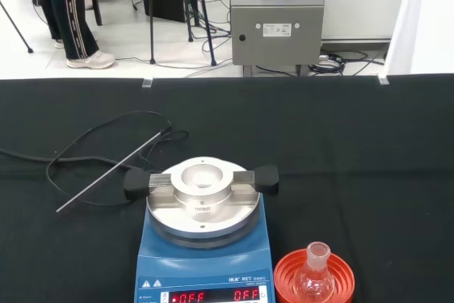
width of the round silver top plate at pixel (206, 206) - 0.102 m.
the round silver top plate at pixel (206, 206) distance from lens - 0.590 m.
